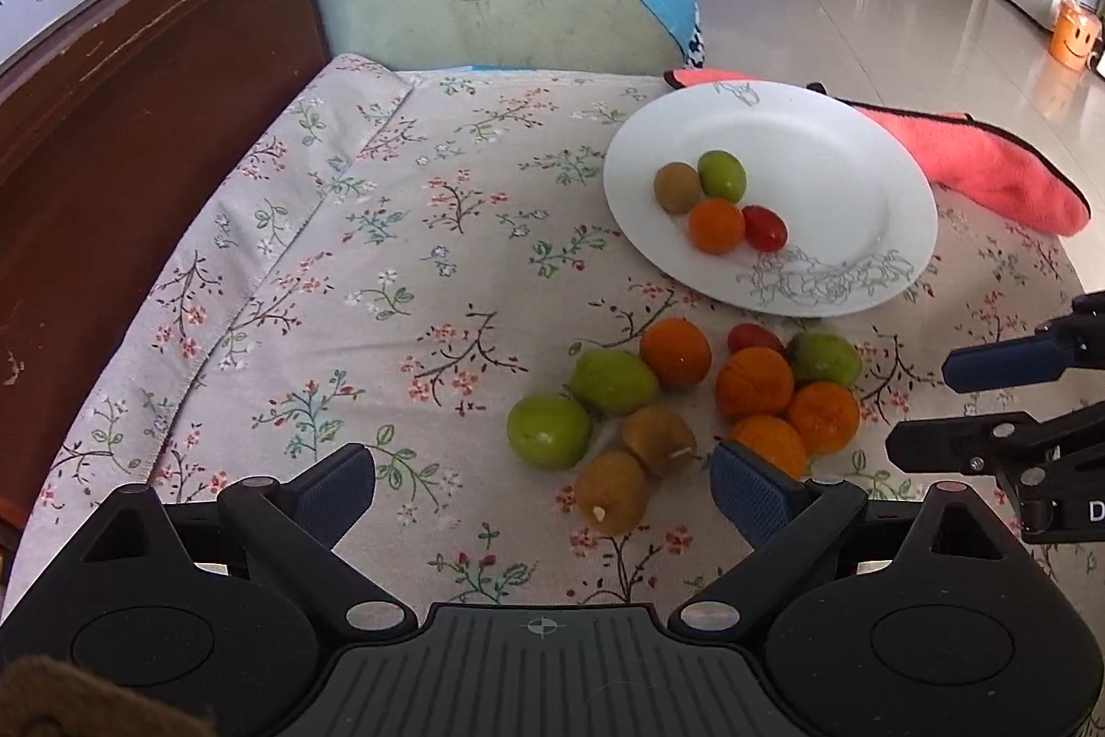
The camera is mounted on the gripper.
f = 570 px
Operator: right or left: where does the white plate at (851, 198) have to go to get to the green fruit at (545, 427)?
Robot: left
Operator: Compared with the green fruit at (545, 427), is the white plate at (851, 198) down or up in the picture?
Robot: up
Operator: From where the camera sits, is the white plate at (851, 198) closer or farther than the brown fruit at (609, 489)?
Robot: farther
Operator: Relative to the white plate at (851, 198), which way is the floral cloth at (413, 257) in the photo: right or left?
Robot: left
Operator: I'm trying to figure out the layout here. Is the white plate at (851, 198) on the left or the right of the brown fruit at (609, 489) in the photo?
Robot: right
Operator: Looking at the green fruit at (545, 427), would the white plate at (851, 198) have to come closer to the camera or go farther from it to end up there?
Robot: closer
